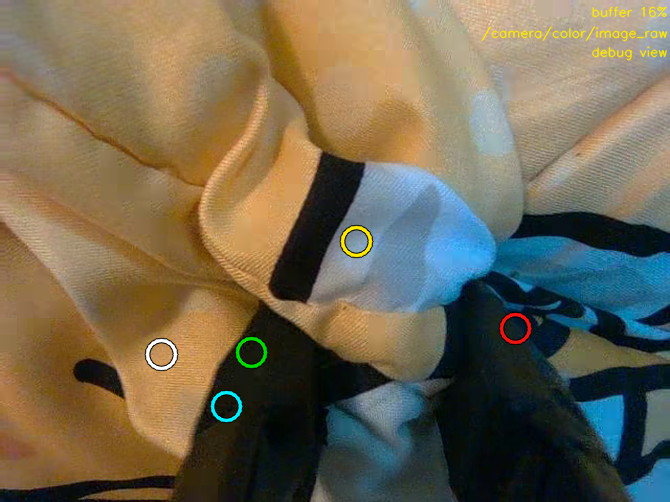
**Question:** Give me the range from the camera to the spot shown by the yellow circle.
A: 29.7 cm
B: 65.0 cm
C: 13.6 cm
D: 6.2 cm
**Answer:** D

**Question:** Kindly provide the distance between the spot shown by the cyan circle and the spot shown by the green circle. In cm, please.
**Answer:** 0.8 cm

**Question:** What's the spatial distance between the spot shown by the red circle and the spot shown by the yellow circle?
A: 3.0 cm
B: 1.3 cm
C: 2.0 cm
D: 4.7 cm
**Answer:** A

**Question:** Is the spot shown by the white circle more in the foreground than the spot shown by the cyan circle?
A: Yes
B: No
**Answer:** B

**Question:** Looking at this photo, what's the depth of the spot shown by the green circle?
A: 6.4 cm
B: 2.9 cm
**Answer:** A

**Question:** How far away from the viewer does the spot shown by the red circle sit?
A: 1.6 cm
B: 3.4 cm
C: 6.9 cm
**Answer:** C

